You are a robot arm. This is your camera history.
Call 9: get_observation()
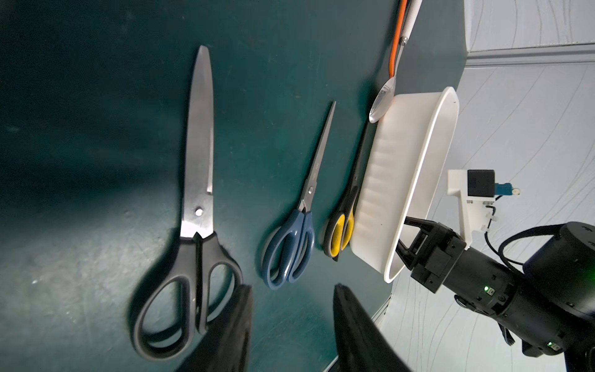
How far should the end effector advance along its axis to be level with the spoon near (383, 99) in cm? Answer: 19 cm.
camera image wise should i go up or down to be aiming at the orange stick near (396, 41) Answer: Up.
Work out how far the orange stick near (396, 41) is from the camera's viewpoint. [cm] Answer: 23 cm.
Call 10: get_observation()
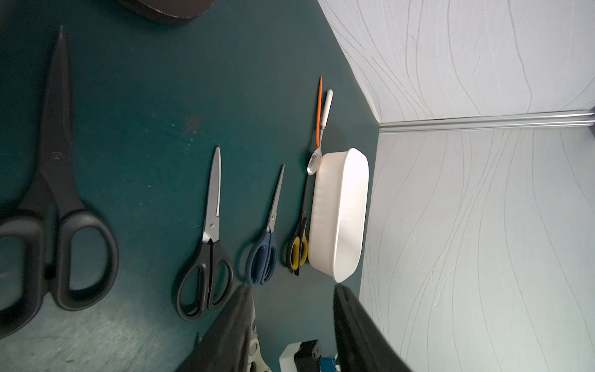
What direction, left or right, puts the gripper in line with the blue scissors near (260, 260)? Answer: Left.
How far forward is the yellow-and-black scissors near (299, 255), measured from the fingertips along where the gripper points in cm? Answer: 21 cm.
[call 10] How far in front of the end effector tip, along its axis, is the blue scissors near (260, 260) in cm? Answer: 15 cm.
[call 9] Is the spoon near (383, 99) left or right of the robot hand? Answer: Right.
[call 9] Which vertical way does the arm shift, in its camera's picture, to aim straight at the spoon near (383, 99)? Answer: Up.
